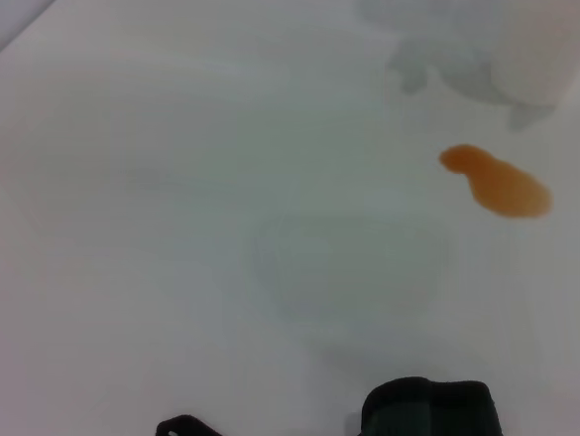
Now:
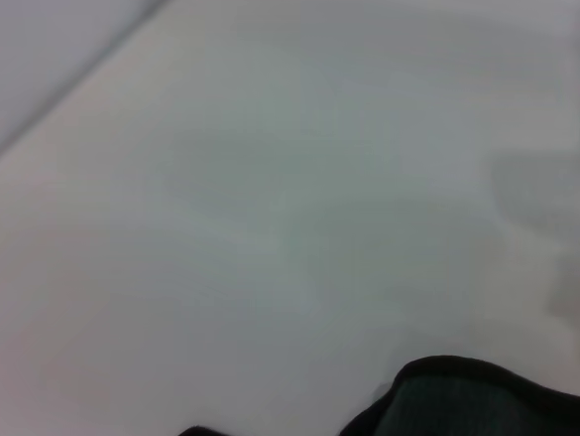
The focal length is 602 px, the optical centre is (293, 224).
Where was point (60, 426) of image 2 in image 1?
[95, 185]
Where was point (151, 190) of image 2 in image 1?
[133, 54]
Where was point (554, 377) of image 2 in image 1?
[420, 129]
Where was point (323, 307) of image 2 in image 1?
[267, 109]
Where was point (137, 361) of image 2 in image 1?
[141, 148]
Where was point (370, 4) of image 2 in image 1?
out of view
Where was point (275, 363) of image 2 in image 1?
[236, 141]
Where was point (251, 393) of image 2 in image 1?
[222, 157]
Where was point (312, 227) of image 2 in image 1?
[255, 67]
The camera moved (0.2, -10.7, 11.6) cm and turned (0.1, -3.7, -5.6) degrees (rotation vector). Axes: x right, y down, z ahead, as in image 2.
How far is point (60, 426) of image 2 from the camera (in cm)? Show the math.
In image 1: (95, 185)
Lens distortion: small
With the camera's turn undone = (95, 185) rotated by (-0.1, 3.7, 5.6) degrees = (142, 170)
Shift in y = 170 − 426 = -256 px
Pixels from centre = 170 − 224 = -54 px
Depth = (focal length × move down − pixels from centre × move ahead) / shift = (602 × (-10.7) − (-54) × 11.6) / (-256) = (-6441.4 − (-626.4)) / (-256) = -5815 / (-256) = 22.7 cm
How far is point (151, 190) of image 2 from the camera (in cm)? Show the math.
In image 1: (133, 54)
Lens distortion: small
With the camera's turn undone = (133, 54) rotated by (-0.1, 3.7, 5.6) degrees = (191, 45)
Shift in y = 45 − 190 = -145 px
Pixels from centre = 45 − 224 = -179 px
Depth = (focal length × move down − pixels from centre × move ahead) / shift = (602 × (-10.7) − (-179) × 11.6) / (-145) = (-6441.4 − (-2076.4)) / (-145) = -4365 / (-145) = 30.1 cm
